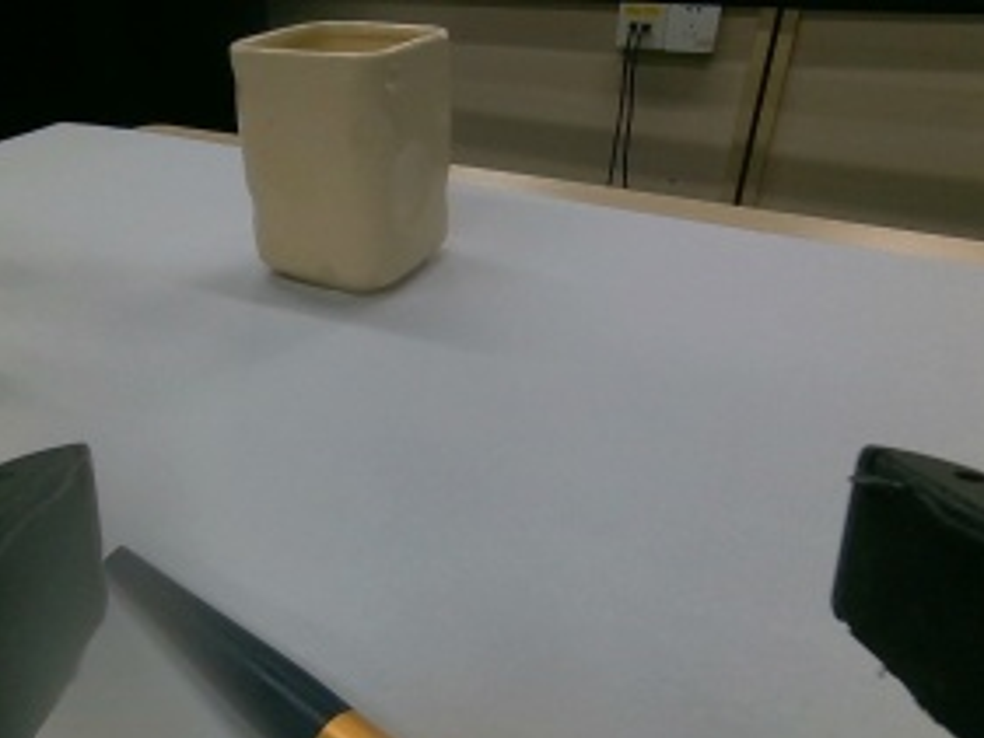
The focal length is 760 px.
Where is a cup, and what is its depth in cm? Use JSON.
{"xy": [341, 78], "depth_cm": 30.7}
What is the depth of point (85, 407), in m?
0.29
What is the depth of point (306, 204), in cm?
34.7
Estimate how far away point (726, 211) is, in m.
0.51
